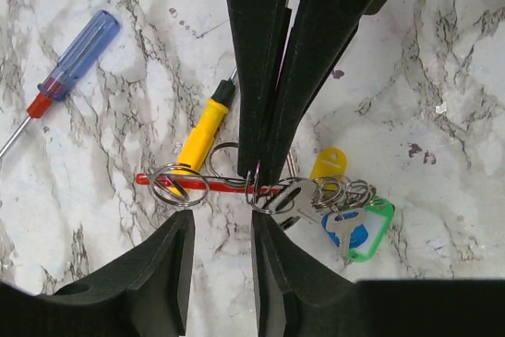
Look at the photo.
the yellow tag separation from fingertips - 144 mm.
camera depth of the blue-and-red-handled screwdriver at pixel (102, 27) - 330 mm.
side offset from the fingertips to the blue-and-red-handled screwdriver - Left 118 mm.
